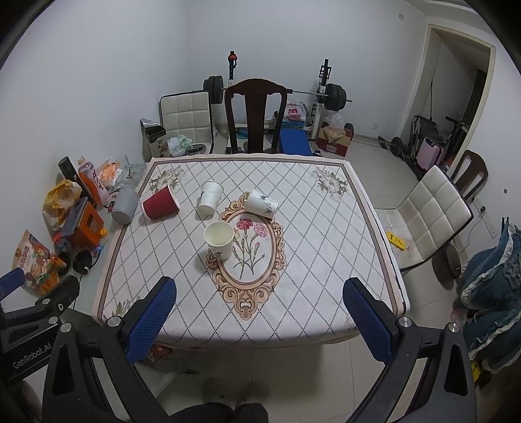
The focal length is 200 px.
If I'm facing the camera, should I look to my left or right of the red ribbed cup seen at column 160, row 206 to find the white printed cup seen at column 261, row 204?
Left.
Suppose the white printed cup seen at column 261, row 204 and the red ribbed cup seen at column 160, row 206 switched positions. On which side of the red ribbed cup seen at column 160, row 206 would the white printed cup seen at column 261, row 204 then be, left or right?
Left.
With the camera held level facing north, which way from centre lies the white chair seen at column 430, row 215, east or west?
East.
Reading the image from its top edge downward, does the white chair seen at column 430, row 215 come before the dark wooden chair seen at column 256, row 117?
No.
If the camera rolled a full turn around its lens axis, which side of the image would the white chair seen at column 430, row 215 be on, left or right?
Right.
